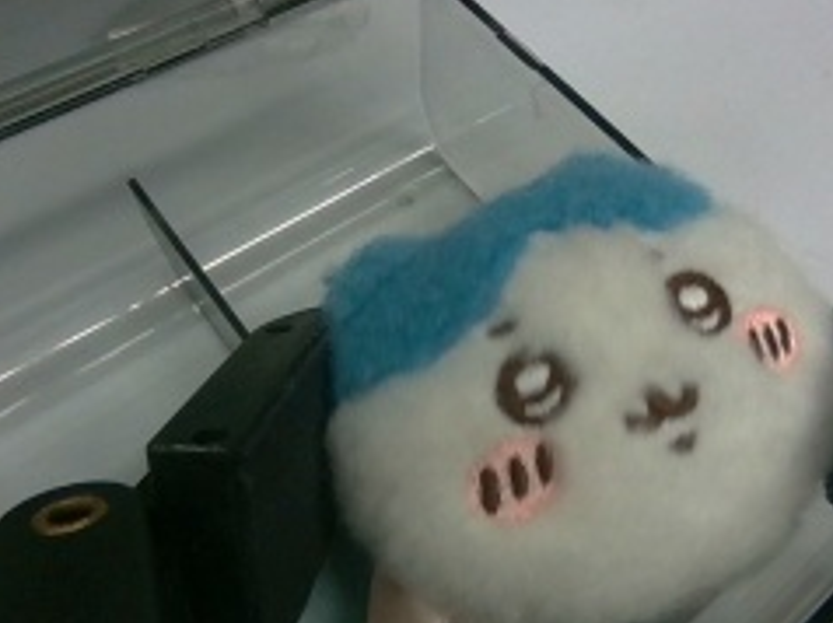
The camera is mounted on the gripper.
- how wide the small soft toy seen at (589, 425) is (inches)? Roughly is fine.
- 2 in
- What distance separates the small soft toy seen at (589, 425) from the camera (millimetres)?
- 67 mm
